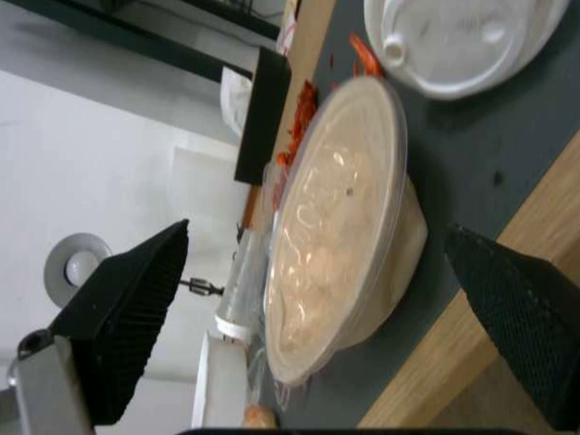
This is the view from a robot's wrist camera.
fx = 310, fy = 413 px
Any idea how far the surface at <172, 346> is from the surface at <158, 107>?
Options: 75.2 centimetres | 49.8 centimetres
75.2 centimetres
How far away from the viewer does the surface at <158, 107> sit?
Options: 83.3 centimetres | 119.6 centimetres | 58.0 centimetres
83.3 centimetres
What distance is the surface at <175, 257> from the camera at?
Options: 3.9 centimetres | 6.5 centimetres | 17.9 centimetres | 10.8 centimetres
10.8 centimetres
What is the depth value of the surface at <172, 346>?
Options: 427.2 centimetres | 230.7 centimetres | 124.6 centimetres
124.6 centimetres
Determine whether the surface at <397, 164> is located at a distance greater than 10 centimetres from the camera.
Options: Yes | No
Yes
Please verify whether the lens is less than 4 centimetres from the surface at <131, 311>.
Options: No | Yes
No
